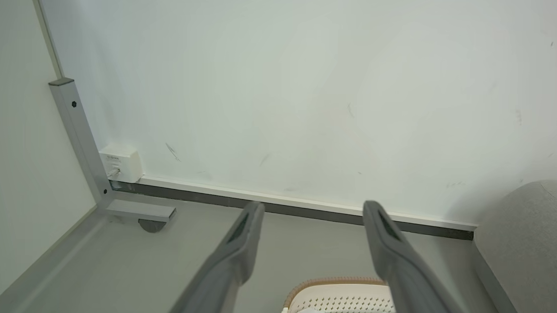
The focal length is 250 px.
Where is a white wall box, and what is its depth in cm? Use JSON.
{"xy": [119, 164], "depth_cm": 67.6}
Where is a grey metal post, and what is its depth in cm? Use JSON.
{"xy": [78, 133], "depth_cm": 50.2}
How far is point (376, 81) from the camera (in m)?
0.578
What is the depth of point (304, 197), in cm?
78.1
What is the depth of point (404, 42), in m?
0.530
